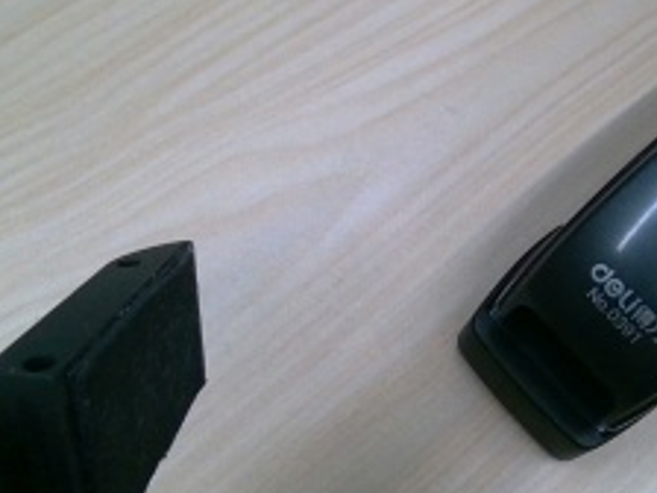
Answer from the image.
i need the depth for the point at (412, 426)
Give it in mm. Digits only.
165
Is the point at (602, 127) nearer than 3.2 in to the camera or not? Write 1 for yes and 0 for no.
0
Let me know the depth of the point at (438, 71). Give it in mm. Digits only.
212
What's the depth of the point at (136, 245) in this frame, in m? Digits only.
0.188
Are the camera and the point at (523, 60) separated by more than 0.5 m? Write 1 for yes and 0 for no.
0
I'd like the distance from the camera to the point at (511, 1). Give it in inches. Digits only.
8.9
